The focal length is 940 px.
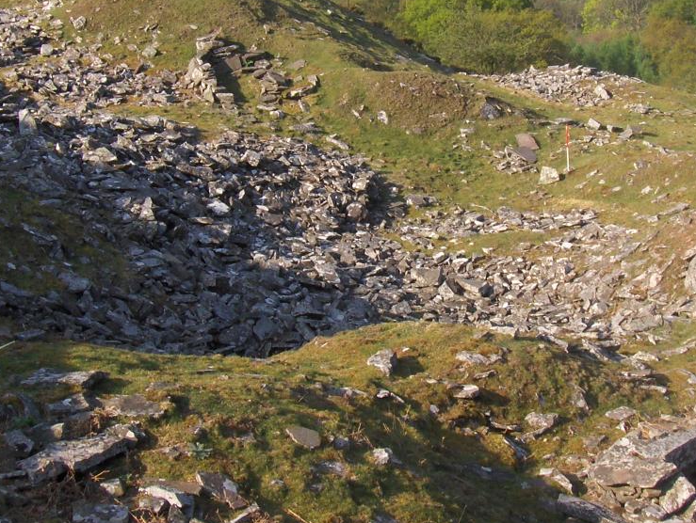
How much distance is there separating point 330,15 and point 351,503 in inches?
1173

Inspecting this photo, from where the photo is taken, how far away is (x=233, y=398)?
38.5 feet

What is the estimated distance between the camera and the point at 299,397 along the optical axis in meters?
12.1

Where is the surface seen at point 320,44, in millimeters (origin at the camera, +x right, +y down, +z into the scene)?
(-924, -7304, 31053)

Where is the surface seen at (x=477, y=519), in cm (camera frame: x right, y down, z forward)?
(147, 287, 1073)

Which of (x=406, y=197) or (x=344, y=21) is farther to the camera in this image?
(x=344, y=21)

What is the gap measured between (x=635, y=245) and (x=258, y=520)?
44.1ft

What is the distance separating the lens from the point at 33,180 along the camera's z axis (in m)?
20.4

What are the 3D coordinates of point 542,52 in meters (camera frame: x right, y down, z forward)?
(9.82, -10.58, 46.09)

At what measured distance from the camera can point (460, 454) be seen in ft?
40.6

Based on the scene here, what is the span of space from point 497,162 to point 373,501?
17.7m

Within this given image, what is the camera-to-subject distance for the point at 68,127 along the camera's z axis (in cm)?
2409

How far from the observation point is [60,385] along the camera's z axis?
39.1ft

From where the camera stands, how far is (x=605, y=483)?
38.9ft

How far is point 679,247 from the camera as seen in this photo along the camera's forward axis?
19600mm

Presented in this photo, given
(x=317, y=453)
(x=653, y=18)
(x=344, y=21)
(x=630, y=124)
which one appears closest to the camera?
(x=317, y=453)

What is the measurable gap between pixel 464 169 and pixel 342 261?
6.80 metres

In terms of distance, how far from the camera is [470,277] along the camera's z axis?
2114 cm

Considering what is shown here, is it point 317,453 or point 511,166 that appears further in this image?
point 511,166

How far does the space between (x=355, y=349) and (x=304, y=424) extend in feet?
11.6

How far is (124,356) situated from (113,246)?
610 cm

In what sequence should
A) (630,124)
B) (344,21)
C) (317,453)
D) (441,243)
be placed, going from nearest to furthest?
(317,453), (441,243), (630,124), (344,21)

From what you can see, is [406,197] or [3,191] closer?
[3,191]
